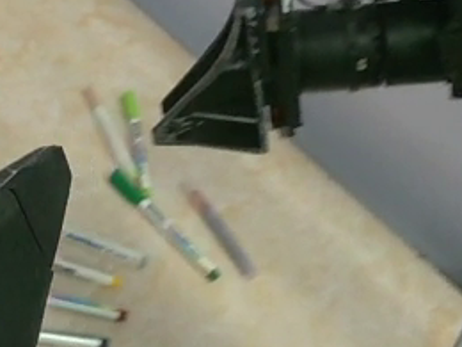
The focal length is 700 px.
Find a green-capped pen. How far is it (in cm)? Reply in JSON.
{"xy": [121, 182], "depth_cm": 66.1}
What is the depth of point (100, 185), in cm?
65.5
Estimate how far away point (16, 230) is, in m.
0.120
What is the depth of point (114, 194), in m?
0.654
